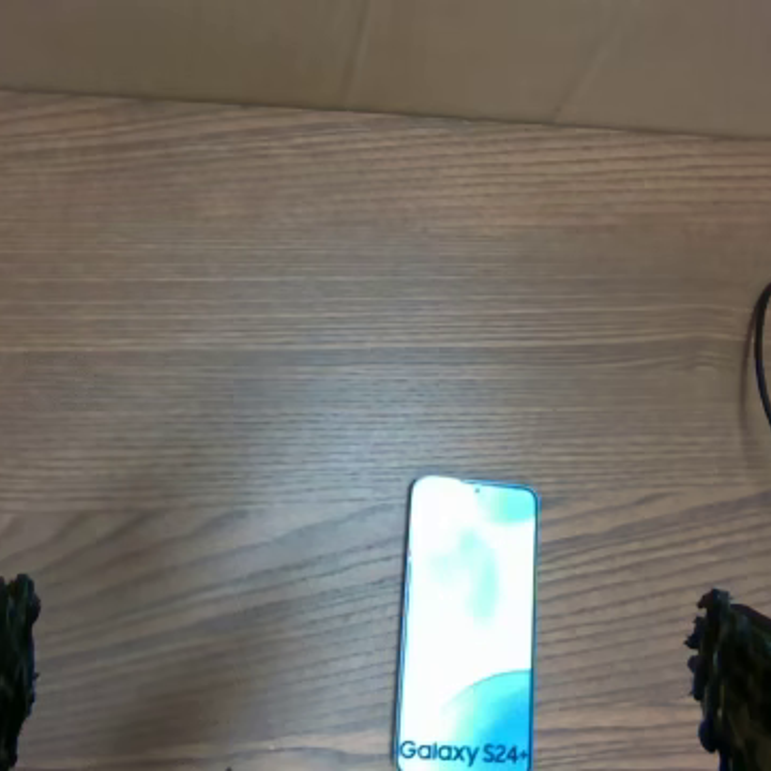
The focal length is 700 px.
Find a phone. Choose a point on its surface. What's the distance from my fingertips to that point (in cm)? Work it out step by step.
Where the fingertips would meet: pixel (366, 632), depth ≈ 9.5 cm
Phone: pixel (463, 720), depth ≈ 37.4 cm
Ahead = object depth − fingertip depth = 37.4 − 9.5 = 27.9 cm
Right of the fingertips ≈ 5.0 cm
Down from the fingertips ≈ 14.7 cm
Straight-line distance = √(ahead² + right² + down²) = √(27.9² + 5.0² + 14.7²) = 31.9 cm
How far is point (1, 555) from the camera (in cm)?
36.1
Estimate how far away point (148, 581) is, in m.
0.37
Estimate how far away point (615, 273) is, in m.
0.47
